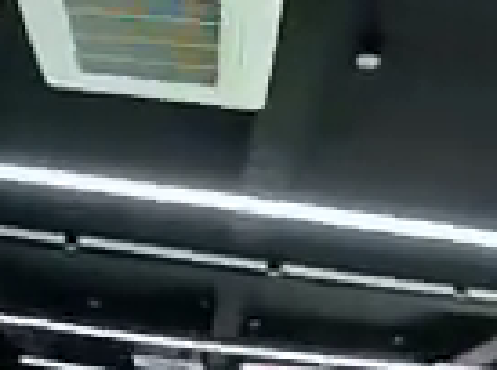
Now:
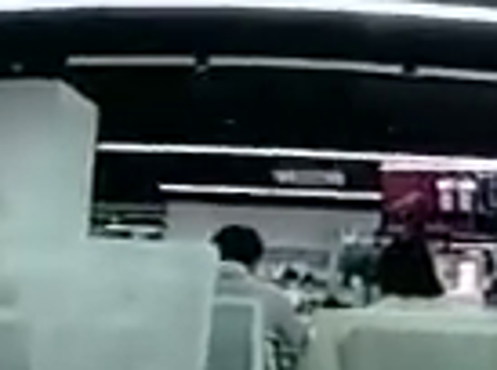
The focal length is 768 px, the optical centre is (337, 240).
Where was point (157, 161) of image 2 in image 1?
[20, 333]
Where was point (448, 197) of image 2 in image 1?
out of view
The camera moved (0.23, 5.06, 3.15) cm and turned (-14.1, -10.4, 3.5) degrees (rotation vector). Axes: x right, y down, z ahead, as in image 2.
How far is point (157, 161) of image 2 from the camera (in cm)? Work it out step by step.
Same point in image 1: (20, 333)
Lens distortion: too large to triangulate
Estimated depth ≈ 462.9 cm
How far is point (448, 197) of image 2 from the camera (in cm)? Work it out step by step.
Same point in image 1: out of view, so can't triangulate
Estimated depth ≈ 366.8 cm
